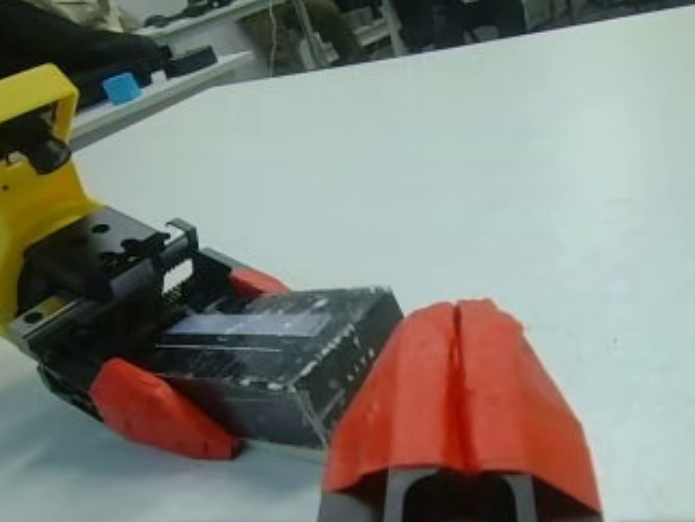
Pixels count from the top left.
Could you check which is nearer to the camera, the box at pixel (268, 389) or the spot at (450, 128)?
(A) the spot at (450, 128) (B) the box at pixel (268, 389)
(B)
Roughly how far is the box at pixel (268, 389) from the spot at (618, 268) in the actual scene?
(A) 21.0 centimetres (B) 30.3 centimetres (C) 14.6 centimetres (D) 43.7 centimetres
(C)
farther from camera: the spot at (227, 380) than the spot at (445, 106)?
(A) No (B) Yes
(A)
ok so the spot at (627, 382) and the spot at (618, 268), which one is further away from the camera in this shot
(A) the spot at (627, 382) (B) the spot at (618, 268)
(B)
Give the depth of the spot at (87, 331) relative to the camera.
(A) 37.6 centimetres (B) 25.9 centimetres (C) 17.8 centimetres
(B)
